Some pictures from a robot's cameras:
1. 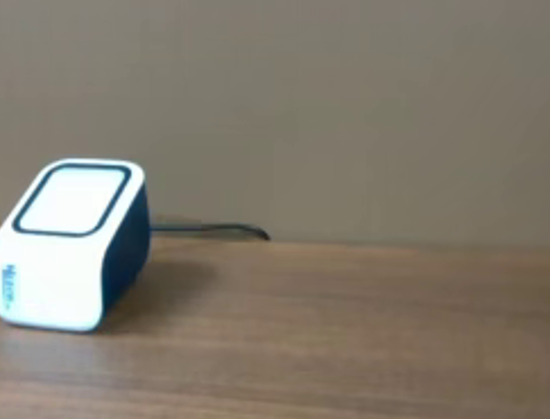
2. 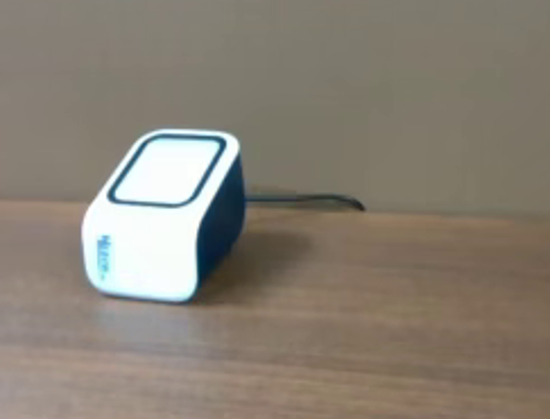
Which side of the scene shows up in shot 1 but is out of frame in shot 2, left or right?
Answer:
right
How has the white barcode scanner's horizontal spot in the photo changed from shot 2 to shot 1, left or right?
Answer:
left
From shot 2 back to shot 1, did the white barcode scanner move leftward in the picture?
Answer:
yes
